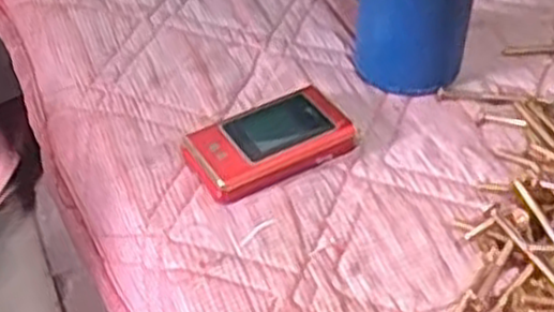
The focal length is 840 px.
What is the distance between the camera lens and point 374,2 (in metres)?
0.568

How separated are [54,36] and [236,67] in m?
0.156

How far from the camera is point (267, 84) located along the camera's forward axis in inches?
23.59

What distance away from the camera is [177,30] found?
2.102 feet

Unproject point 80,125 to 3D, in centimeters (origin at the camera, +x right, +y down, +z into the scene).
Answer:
(-13.9, -2.1, 58.2)

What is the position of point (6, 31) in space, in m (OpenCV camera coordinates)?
(-0.233, -0.107, 0.699)

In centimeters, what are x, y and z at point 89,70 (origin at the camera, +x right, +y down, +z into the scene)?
(-13.8, -6.3, 60.5)

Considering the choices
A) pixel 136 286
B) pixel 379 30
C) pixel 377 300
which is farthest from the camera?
pixel 379 30

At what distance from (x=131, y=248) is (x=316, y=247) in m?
0.115

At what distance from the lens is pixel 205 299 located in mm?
462

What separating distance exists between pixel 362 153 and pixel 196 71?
13.8 centimetres

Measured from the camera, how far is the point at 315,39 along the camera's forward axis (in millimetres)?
640

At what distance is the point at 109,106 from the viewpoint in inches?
22.81

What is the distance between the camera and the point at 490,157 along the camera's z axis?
54.6 cm

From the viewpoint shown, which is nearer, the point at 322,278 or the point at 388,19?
the point at 322,278

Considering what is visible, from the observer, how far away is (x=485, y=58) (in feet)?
2.047

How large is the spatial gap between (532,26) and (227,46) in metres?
0.229

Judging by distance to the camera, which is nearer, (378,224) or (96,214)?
(378,224)

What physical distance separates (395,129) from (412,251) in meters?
0.106

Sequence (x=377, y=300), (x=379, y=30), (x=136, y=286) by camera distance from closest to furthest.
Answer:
1. (x=377, y=300)
2. (x=136, y=286)
3. (x=379, y=30)

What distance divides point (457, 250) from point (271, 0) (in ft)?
0.913

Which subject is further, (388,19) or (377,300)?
(388,19)

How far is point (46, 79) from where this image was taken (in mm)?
629
